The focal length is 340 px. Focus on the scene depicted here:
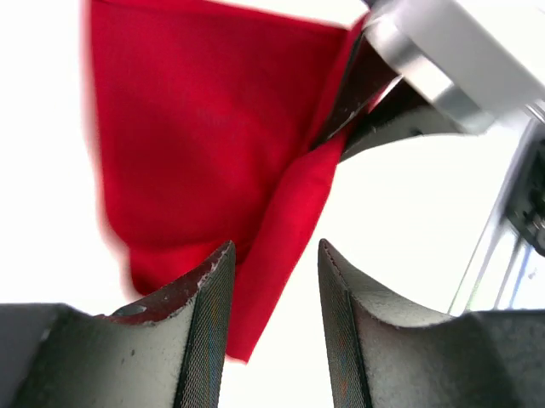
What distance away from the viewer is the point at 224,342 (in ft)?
0.378

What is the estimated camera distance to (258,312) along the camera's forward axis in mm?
193

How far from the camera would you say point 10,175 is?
165 mm

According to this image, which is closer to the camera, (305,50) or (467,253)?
(305,50)

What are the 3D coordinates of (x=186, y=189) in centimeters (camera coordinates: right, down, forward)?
(-5.5, -1.0, 20.3)

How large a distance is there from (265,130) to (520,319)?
0.212m

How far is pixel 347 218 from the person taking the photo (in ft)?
0.819

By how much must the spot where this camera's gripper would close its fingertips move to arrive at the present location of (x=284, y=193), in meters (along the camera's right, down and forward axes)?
(0.006, -0.026, 0.061)

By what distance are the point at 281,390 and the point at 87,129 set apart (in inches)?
7.56

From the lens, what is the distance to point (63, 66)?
0.607 ft

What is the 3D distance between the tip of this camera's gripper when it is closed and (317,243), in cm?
9.0

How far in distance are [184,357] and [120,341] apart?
2.6 cm

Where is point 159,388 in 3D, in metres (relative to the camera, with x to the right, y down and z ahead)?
(-0.022, 0.034, 0.061)

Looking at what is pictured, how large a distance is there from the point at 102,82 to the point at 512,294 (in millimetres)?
377

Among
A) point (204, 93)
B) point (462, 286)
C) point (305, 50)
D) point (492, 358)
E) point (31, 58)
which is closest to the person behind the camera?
point (492, 358)

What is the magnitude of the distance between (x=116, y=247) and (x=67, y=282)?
2.8cm

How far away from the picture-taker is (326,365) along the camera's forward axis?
8.68 inches

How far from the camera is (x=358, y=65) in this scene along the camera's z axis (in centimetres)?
16.0

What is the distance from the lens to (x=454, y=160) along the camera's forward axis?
31.1cm

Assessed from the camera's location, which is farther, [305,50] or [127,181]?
[305,50]

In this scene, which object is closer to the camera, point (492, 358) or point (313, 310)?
point (492, 358)

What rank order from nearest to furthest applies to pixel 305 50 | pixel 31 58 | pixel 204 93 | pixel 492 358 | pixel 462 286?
1. pixel 492 358
2. pixel 31 58
3. pixel 204 93
4. pixel 305 50
5. pixel 462 286

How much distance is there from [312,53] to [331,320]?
0.696ft

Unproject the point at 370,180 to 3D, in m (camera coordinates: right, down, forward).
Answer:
(0.074, -0.020, 0.265)

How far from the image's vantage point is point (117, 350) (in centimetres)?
4.7

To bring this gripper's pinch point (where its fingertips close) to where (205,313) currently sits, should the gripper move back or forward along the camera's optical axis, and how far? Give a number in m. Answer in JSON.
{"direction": "back", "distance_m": 0.062}

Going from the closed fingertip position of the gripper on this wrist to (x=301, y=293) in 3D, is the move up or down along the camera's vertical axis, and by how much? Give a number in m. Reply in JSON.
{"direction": "down", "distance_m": 0.040}
